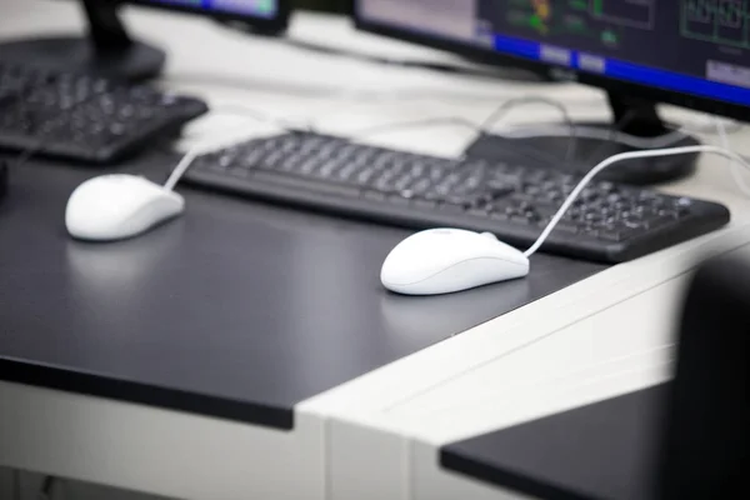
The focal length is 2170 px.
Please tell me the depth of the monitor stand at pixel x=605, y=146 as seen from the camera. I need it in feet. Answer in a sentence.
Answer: It's about 6.0 feet away.
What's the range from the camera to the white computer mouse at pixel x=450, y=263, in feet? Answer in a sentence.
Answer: The camera is 5.0 feet from the white computer mouse at pixel x=450, y=263.
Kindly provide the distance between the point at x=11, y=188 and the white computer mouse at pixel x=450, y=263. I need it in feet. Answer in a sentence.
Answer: That's roughly 1.4 feet.
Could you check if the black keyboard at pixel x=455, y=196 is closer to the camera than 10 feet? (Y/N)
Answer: Y
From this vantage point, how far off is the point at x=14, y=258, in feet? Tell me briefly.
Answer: Close to 5.3 feet.
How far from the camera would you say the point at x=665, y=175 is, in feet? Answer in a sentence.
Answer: Its depth is about 5.9 feet.
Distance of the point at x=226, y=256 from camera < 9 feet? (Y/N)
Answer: Y
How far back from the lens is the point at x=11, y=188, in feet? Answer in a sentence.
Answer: It's about 5.9 feet away.
